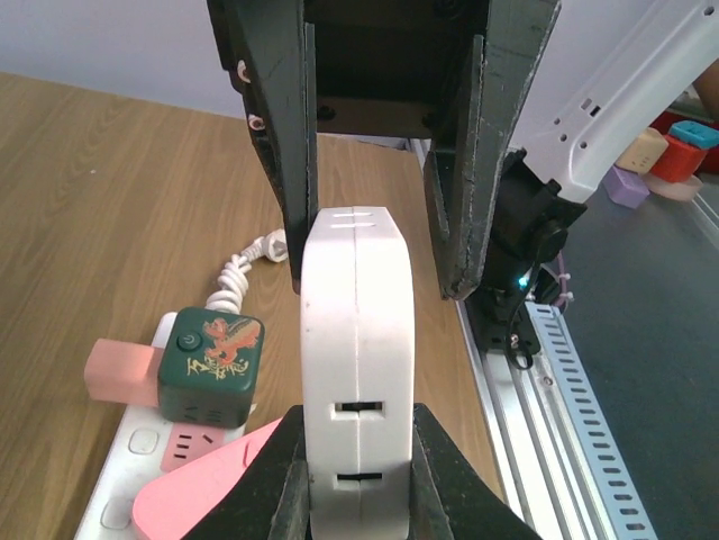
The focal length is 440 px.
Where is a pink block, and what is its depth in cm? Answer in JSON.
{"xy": [120, 370], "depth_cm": 26.2}
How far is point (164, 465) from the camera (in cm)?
27.3
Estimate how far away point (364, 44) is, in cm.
13.3
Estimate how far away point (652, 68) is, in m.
0.314
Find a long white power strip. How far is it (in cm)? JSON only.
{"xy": [130, 467], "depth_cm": 26.7}
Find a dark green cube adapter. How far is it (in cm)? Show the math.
Position in the image: (210, 359)
Edges: (199, 423), (218, 312)
Apparent size = √((218 − 199)² + (423 − 312)²) = 113 px
True size ≈ 7.2 cm
Distance = focal length × true size / apparent size = 440 × 7.2 / 113 = 28.0 cm
